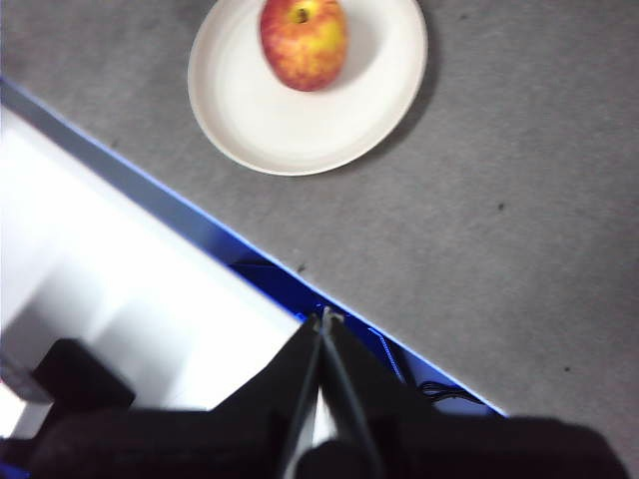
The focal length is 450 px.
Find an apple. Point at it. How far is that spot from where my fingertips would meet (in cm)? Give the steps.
Where the fingertips would meet: pixel (327, 324), depth ≈ 13.4 cm
Apple: pixel (305, 42), depth ≈ 32.9 cm
Forward = object depth − fingertip depth = 32.9 − 13.4 = 19.5 cm
Right of the fingertips ≈ -1.6 cm
Down from the fingertips ≈ -16.9 cm
Straight-line distance = √(forward² + right² + down²) = √(19.5² + (-1.6)² + (-16.9)²) = 25.9 cm
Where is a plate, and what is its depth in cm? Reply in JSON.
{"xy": [260, 120], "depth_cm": 39.4}
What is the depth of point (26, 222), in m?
0.423
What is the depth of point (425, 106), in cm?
37.2
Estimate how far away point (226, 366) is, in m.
0.363
